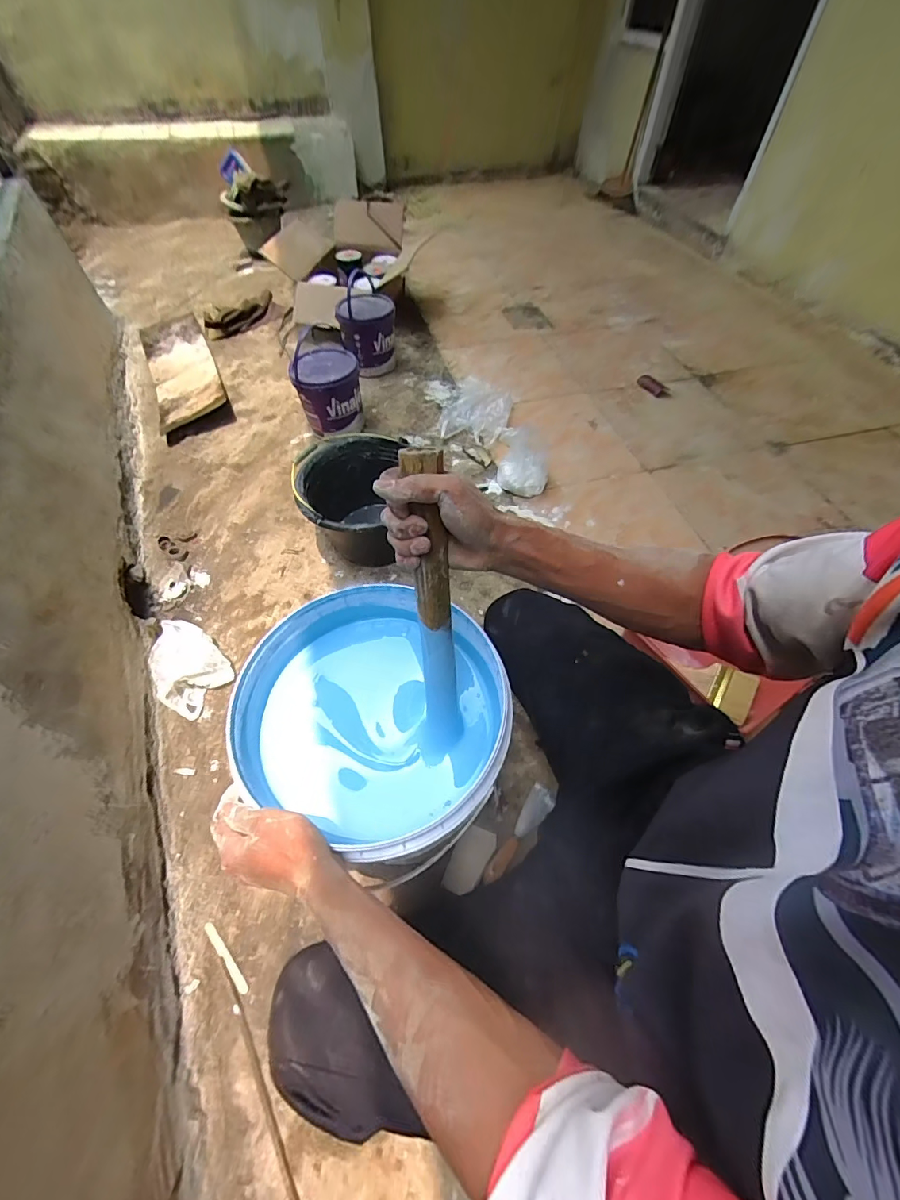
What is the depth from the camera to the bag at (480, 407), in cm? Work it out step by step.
Edges: (442, 412), (511, 411)
Real span parallel to the image plane ≈ 21.8 cm
Span in pixels = √((511 − 442)² + (412 − 411)²) = 69 px
Focal length ≈ 450 px
Distance from the camera = focal length × real span ÷ span in pixels = 450 × 21.8 ÷ 69 = 142.2 cm
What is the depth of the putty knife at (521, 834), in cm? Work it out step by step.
Edges: (545, 786), (488, 883)
Real span parallel to the image plane ≈ 18.3 cm
Span in pixels = √((545 − 488)² + (883 − 786)²) = 113 px
Distance from the camera = focal length × real span ÷ span in pixels = 450 × 18.3 ÷ 113 = 72.9 cm
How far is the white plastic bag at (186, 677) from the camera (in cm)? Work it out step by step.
Edges: (162, 620), (230, 684)
Real span parallel to the image plane ≈ 18.5 cm
Span in pixels = √((230 − 162)² + (684 − 620)²) = 93 px
Distance from the camera = focal length × real span ÷ span in pixels = 450 × 18.5 ÷ 93 = 89.5 cm
